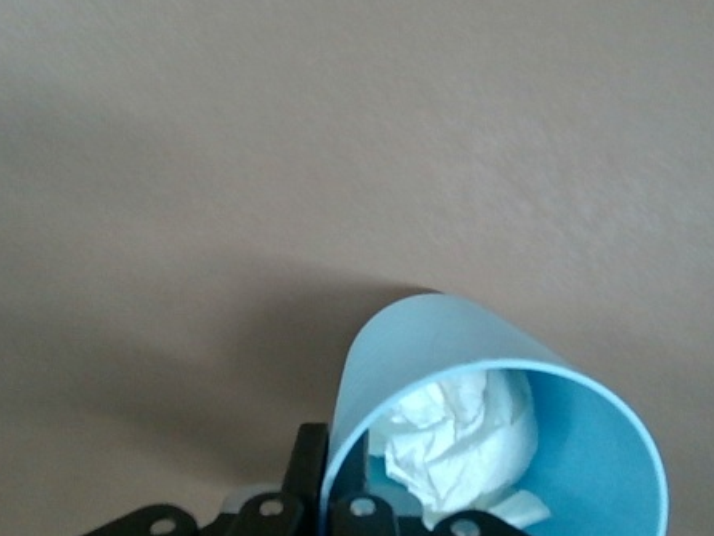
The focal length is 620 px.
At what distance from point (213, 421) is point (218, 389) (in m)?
0.011

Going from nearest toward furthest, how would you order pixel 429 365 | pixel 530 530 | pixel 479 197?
pixel 429 365 → pixel 530 530 → pixel 479 197

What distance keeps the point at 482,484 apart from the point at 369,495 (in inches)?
2.74

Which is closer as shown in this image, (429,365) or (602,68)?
(429,365)

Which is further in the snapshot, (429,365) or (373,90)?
(373,90)

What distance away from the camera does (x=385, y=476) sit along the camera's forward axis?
0.596ft

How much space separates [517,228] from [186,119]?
10.7cm

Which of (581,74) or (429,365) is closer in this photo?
(429,365)

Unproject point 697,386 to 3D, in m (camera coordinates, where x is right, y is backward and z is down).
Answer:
(0.119, -0.215, 0.042)

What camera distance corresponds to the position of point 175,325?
192 mm

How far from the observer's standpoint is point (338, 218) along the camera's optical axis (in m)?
0.192

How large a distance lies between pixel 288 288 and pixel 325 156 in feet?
0.139

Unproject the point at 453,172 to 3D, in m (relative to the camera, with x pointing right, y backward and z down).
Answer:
(0.030, -0.193, -0.030)

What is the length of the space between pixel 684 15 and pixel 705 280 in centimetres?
8.8

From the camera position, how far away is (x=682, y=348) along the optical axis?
21.1 cm

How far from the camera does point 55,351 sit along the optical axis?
0.189 meters

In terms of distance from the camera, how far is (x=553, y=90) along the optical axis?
19.2cm

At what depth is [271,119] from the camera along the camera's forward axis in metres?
0.185

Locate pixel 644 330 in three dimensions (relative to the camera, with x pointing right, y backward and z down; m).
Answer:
(0.098, -0.208, 0.021)

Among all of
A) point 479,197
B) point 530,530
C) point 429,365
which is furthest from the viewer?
point 479,197

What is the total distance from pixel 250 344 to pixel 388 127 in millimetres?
80

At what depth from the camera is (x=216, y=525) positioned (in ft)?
0.409

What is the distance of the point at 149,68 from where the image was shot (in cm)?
17.8
